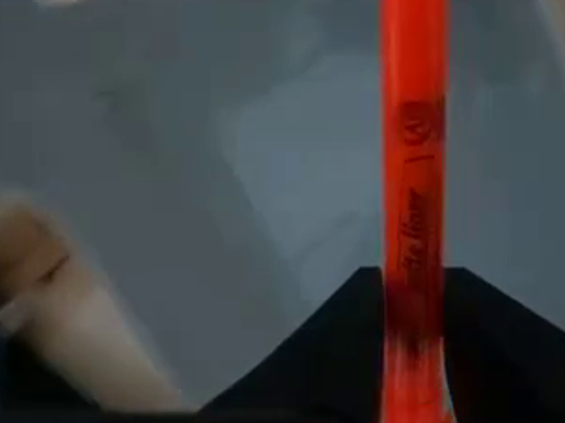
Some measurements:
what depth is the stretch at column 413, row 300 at about 9.3 cm
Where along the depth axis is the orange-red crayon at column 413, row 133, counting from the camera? about 8.5 cm
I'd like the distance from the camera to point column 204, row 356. about 26.7 cm
